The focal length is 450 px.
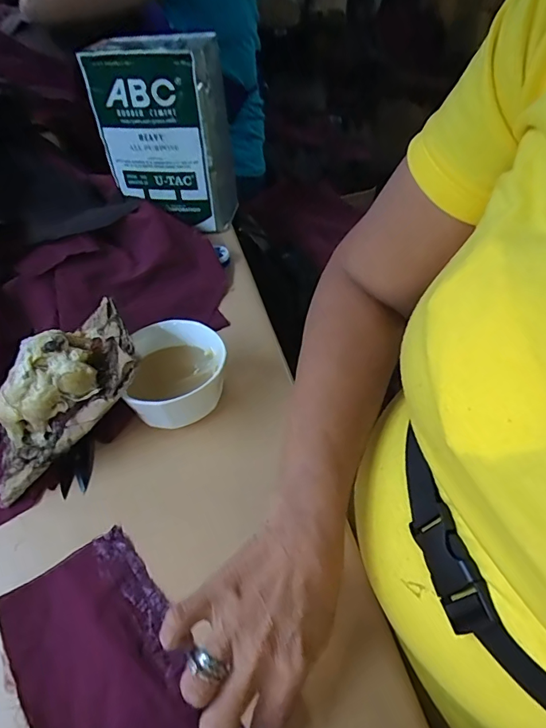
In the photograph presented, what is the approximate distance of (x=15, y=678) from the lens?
283 millimetres

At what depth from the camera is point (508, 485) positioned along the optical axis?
0.568ft

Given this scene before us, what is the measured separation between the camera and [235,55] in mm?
896

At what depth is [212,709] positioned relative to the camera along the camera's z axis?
8.73 inches

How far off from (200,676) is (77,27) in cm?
86.7

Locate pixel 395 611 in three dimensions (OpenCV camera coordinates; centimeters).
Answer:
(7.0, 14.2, 25.7)

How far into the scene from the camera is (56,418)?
1.221 feet

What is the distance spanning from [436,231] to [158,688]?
32.3 cm

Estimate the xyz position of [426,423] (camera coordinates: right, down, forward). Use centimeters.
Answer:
(7.5, 2.9, 22.0)

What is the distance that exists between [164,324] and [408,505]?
28.2cm

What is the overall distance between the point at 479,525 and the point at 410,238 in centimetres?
17.5

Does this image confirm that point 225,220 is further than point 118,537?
Yes

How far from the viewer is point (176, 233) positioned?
0.590 m

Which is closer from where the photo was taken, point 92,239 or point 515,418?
point 515,418

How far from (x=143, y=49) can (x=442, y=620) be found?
0.622 m

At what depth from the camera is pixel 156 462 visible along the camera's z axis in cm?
39.7

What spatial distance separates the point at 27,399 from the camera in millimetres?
352

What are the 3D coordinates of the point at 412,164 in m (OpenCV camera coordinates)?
(0.081, -0.116, 0.261)

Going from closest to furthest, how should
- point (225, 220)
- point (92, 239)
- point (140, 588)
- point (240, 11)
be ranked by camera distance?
point (140, 588)
point (92, 239)
point (225, 220)
point (240, 11)

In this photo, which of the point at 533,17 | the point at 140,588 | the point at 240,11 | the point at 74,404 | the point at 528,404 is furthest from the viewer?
the point at 240,11

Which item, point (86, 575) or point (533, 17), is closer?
point (533, 17)

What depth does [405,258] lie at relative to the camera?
0.291 meters

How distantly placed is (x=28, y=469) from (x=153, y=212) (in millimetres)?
372
